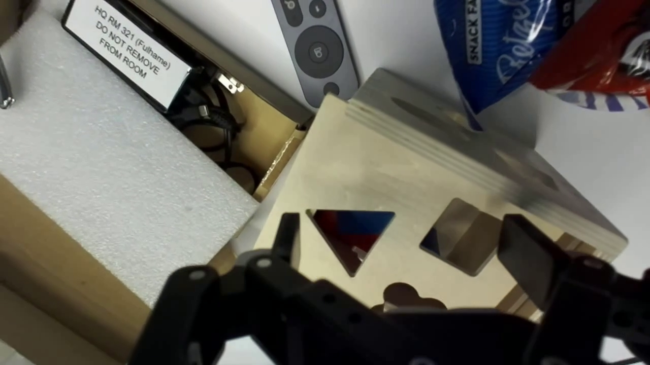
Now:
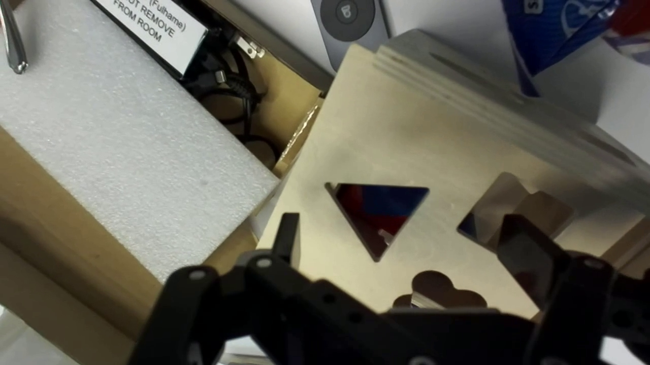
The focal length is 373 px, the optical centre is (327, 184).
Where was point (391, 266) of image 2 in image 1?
[365, 280]
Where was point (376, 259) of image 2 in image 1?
[351, 275]
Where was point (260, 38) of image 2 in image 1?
[239, 75]
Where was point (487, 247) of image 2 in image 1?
[446, 260]
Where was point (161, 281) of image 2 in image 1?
[148, 302]
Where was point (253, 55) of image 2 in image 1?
[233, 90]
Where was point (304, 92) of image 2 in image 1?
[281, 122]
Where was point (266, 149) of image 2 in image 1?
[246, 175]
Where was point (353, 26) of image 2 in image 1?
[324, 65]
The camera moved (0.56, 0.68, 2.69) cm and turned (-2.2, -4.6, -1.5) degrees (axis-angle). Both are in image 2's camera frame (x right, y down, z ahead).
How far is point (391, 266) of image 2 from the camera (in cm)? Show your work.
Match in image 1: (365, 280)
Lens distortion: small
Without the rotation = (365, 280) rotated by (2.2, 4.6, 1.5) degrees = (393, 267)
Parallax in x = 393 - 391 = 2 px, too small to triangulate
Estimated depth ≈ 18.9 cm
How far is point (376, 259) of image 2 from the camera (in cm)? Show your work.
Match in image 1: (351, 275)
Lens distortion: small
Without the rotation = (351, 275) rotated by (2.2, 4.6, 1.5) degrees = (379, 262)
Parallax in x = 379 - 376 = 3 px, too small to triangulate
Estimated depth ≈ 19.1 cm
